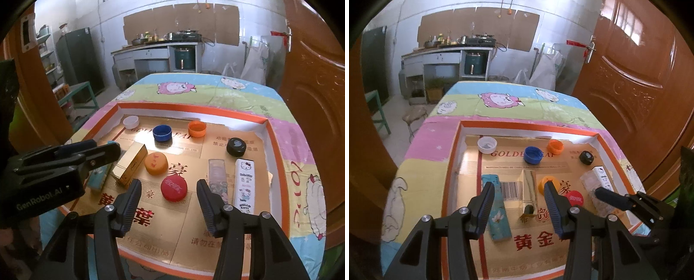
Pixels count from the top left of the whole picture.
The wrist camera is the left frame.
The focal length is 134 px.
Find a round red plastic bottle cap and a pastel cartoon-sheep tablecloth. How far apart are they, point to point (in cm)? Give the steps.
Round red plastic bottle cap: pixel (173, 189), depth ≈ 13.8 cm
Pastel cartoon-sheep tablecloth: pixel (215, 95), depth ≈ 31.5 cm
Gap in the image plane ≈ 21.5 cm
Depth gap = 31.5 − 13.8 = 17.7 cm
Straight-line distance = √(gap in the image plane² + depth gap²) = √(21.5² + 17.7²) = 27.8 cm
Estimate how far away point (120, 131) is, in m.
0.24
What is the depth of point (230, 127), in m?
0.21
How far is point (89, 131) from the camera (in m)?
0.20
